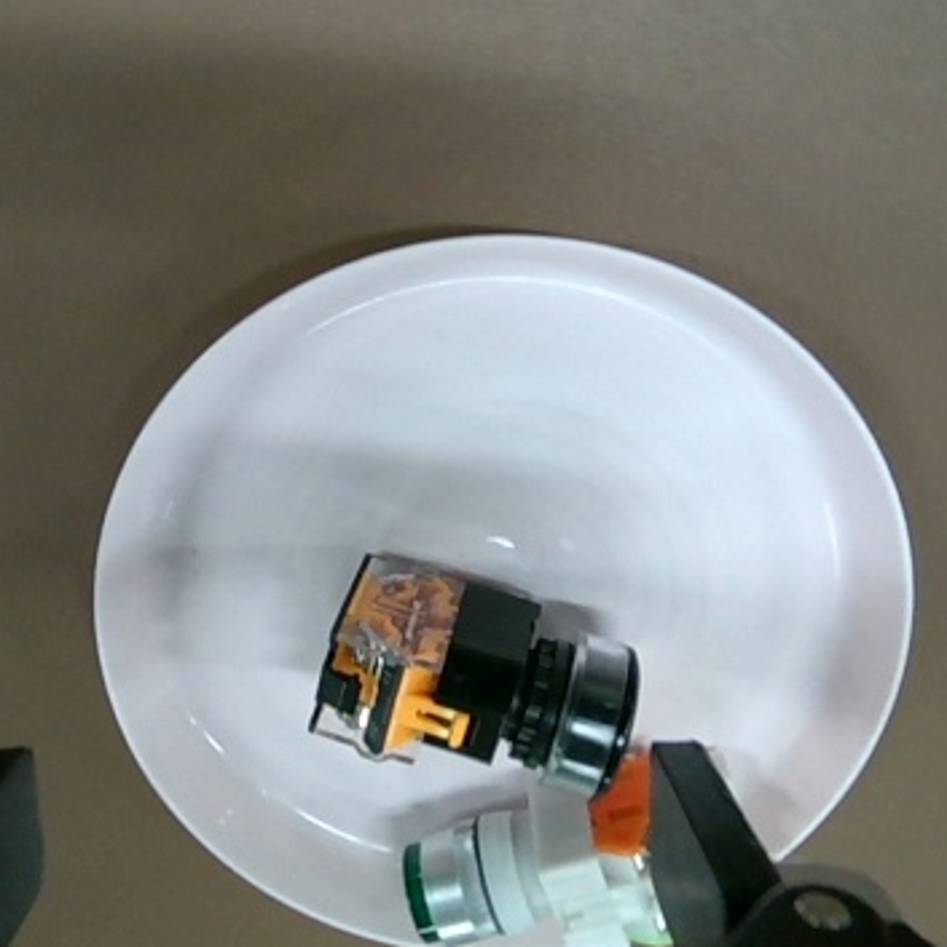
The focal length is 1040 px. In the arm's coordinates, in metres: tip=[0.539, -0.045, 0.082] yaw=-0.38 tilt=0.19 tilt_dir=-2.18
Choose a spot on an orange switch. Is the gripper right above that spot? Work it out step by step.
Orange switch: pixel (473, 672)
Spot straight below the gripper: (377, 529)
Error right in the picture ~ 0.022 m
Error up in the picture ~ -0.017 m
Picture right, in the arm's axes = (cos(yaw), sin(yaw)) = (cos(-0.38), sin(-0.38)) = (0.929, -0.371)
Picture up, in the arm's axes = (-sin(yaw), cos(yaw)) = (0.371, 0.929)
Move = error right * picture right + error up * picture up = 0.022 * (0.929, -0.371) + (-0.017) * (0.371, 0.929) = (0.014, -0.024) m
Goal = tip + move = (0.539, -0.045) + (0.014, -0.024) = (0.553, -0.069) m
Length of the move = sqrt(0.014**2 + (-0.024)**2) = 0.028 m
Lined up (within 0.02 m)? 0.028 >= 0.02, so no
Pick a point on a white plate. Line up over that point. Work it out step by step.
White plate: pixel (728, 462)
Spot straight below the gripper: (377, 529)
Error right in the picture ~ 0.081 m
Error up in the picture ~ 0.018 m
Picture right, in the arm's axes = (cos(yaw), sin(yaw)) = (cos(-0.38), sin(-0.38)) = (0.929, -0.371)
Picture up, in the arm's axes = (-sin(yaw), cos(yaw)) = (0.371, 0.929)
Move = error right * picture right + error up * picture up = 0.081 * (0.929, -0.371) + 0.018 * (0.371, 0.929) = (0.082, -0.013) m
Goal = tip + move = (0.539, -0.045) + (0.082, -0.013) = (0.621, -0.058) m
Length of the move = sqrt(0.082**2 + (-0.013)**2) = 0.083 m
Lined up to begin with (within 0.02 m)? 0.083 >= 0.02, so no
